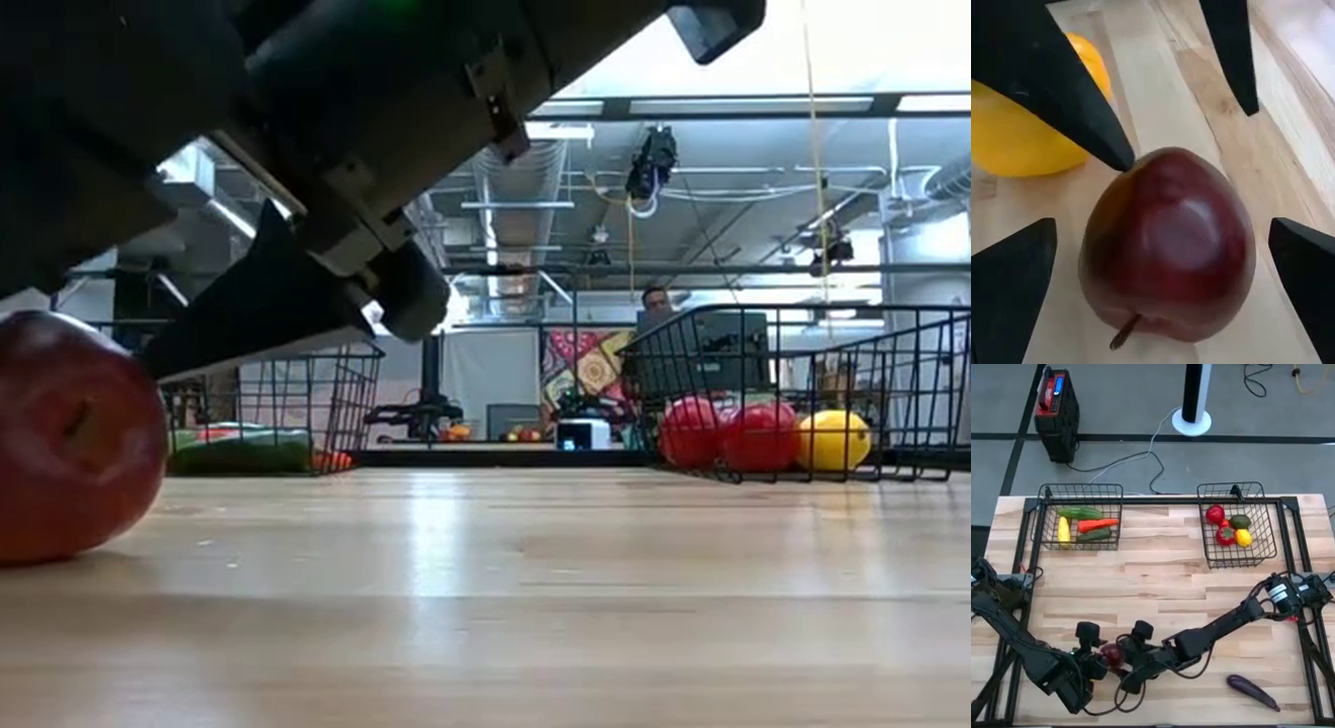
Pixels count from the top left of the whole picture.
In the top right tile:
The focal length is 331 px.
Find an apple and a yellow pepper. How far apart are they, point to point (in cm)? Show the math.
Apple: pixel (1166, 243), depth: about 10.0 cm
Yellow pepper: pixel (1020, 120), depth: about 15.1 cm
Gap across the image: about 7.8 cm
Depth gap = 15.1 - 10.0 = 5.1 cm
Distance = sqrt(gap across the image^2 + depth gap^2) = sqrt(7.8^2 + 5.1^2) = 9.3 cm
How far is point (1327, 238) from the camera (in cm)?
8.7
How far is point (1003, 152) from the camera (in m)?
0.16
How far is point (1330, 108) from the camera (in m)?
0.21
